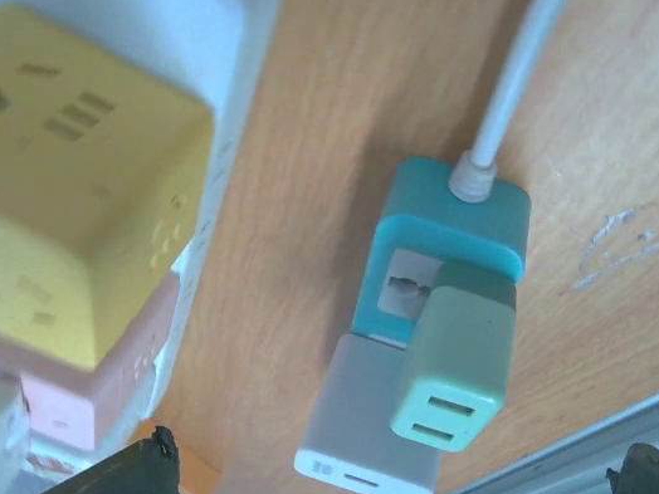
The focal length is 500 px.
In a photo editor, should I drag the mint-green USB charger @ (453,390) right or left to bring it horizontally closer to the white charger @ (350,450)?
(A) right
(B) left
(B)

For the white charger @ (350,450) to have a smaller x coordinate than the mint-green USB charger @ (453,390), which way must the x-axis increase across the image: right or left?
(A) right
(B) left
(A)

Suppose the yellow cube @ (101,146) moved straight down the image without any sideways drift. Would it end up in the left half of the frame?
(A) yes
(B) no
(A)

At a constant speed, which of the yellow cube @ (101,146) or the white charger @ (350,450) would the camera reach later if heading straight for it?
(A) the yellow cube
(B) the white charger
(B)

Is the yellow cube @ (101,146) farther from the right or left edge of the photo?
(A) right
(B) left
(A)

Switching sharp focus from the white charger @ (350,450) to the yellow cube @ (101,146), should the focus distance move nearer or farther?
(A) farther
(B) nearer
(B)

